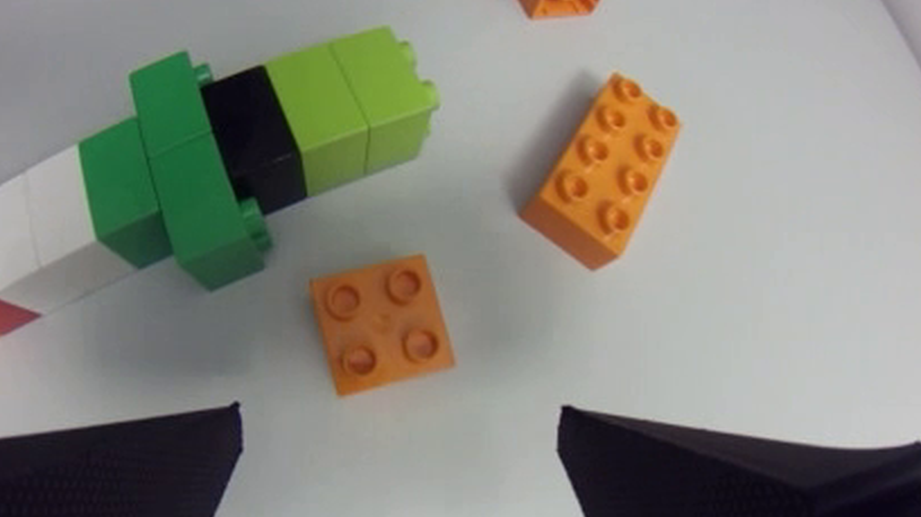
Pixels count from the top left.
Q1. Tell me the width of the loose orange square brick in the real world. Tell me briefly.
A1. Close to 3.2 centimetres.

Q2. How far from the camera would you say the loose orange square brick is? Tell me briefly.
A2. 13.0 centimetres from the camera.

